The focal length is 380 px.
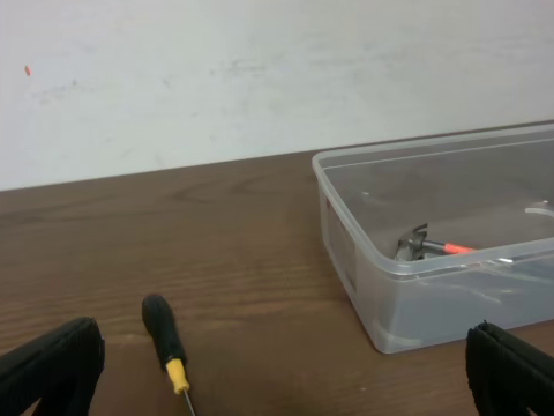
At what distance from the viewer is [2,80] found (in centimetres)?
48.7

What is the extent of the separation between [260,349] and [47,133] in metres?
0.439

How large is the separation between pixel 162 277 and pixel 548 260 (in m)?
0.331

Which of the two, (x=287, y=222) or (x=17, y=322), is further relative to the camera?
(x=287, y=222)

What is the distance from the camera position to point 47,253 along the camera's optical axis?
0.425 m

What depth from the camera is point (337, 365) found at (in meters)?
0.283

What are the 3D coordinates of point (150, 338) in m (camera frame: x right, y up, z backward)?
(-0.106, -0.109, -0.316)

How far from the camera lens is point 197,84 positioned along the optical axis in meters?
0.532

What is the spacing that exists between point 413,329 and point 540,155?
0.281m

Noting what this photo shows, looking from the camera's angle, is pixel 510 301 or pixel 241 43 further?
pixel 241 43

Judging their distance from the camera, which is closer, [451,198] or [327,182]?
[327,182]

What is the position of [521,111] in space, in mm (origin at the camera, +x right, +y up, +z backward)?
(428, 169, -642)

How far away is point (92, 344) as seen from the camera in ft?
0.306

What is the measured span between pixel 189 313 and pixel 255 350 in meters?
0.074

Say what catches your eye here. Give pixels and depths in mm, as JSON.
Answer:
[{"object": "pale wall", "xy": [259, 69], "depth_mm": 538}]

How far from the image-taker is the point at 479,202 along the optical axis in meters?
0.425

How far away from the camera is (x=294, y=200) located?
49.7 cm

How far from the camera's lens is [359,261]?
273 mm
